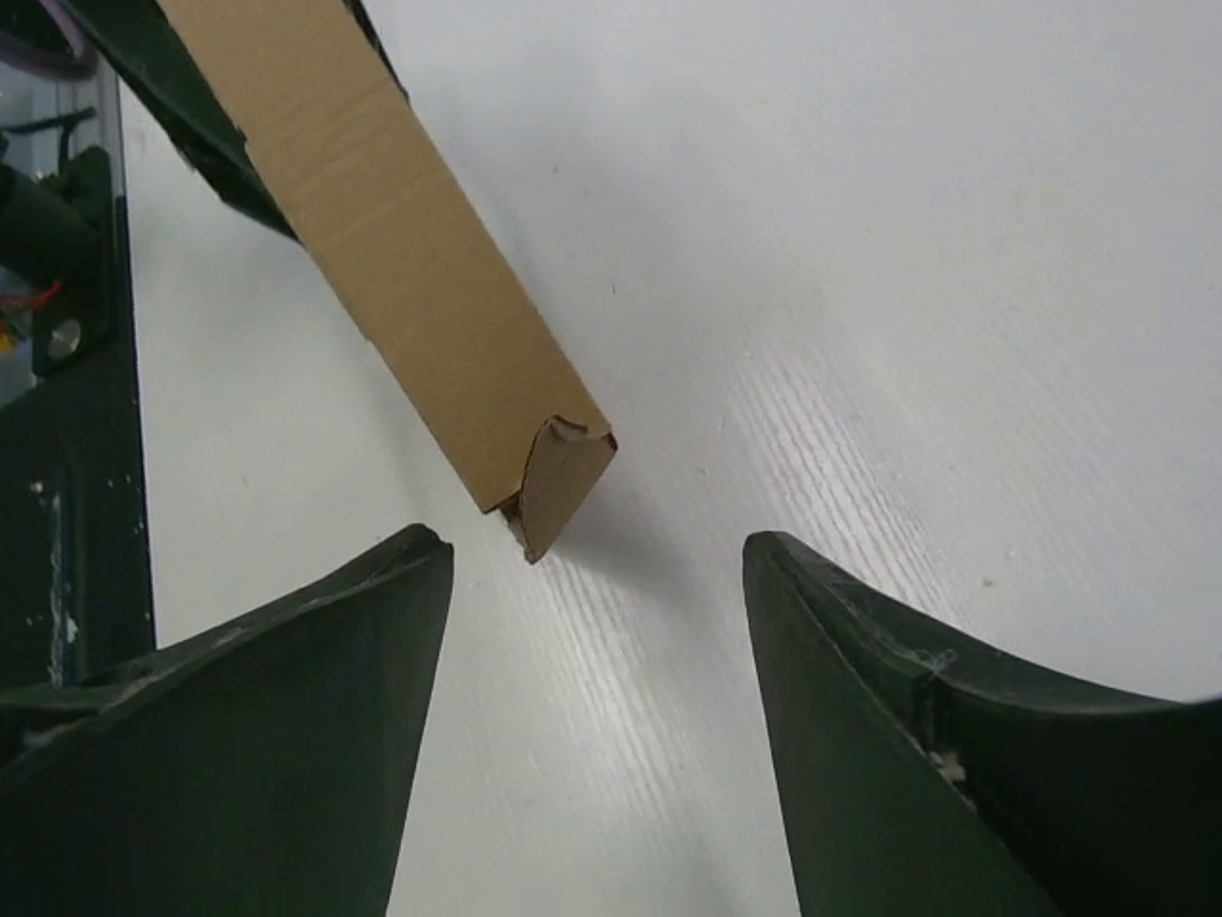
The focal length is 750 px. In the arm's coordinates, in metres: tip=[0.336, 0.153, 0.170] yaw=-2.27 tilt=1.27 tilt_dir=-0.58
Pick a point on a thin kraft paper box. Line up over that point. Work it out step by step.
Thin kraft paper box: pixel (363, 186)
Spot straight below the gripper: (740, 647)
Error right in the image ≈ -0.035 m
Error up in the image ≈ 0.066 m
Image right, in the arm's axes = (cos(yaw), sin(yaw)) = (cos(-2.27), sin(-2.27)) = (-0.644, -0.765)
Image up, in the arm's axes = (-sin(yaw), cos(yaw)) = (0.765, -0.644)
Move = error right × image right + error up × image up = -0.035 × (-0.644, -0.765) + 0.066 × (0.765, -0.644) = (0.073, -0.016) m
New position = tip + move = (0.336, 0.153) + (0.073, -0.016) = (0.409, 0.137) m
Length of the move = √(0.073² + (-0.016)²) = 0.075 m
Lined up already (within 0.02 m)? 0.075 ≥ 0.02, so no
